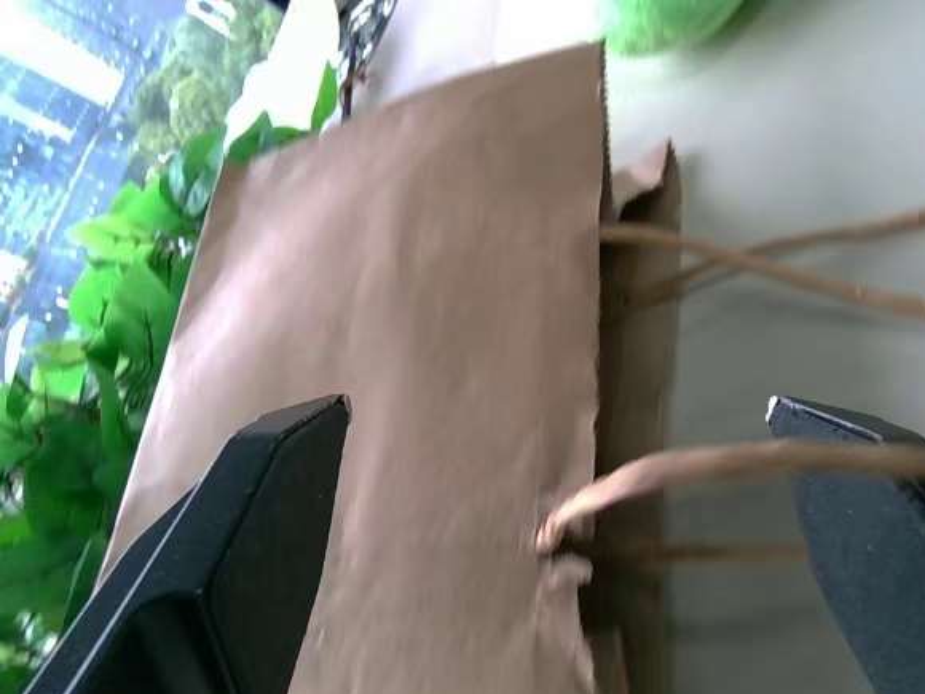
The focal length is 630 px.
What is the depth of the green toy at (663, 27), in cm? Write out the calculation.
Physical span ≈ 3.7 cm
Endpoints: (603, 27), (720, 27)
Span in pixels = 720 - 603 = 117 px
Distance from the camera = focal length * physical span / span in pixels = 630 * 3.7 / 117 = 19.9 cm
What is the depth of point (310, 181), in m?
0.210
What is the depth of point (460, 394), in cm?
14.4
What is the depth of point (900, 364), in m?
0.126
